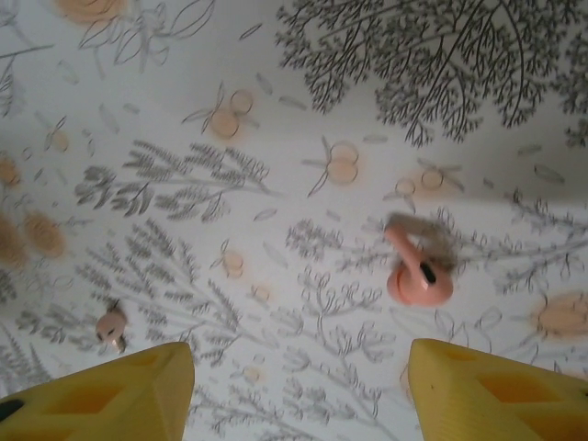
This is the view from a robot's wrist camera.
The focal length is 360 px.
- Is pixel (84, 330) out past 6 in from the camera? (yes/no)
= yes
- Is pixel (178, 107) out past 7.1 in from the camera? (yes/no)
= no
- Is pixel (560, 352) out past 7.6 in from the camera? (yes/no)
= no
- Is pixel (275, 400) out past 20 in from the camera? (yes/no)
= no
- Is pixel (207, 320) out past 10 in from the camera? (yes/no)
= no
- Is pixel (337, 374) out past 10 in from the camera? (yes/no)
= no
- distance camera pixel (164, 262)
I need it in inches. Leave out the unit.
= 7.0
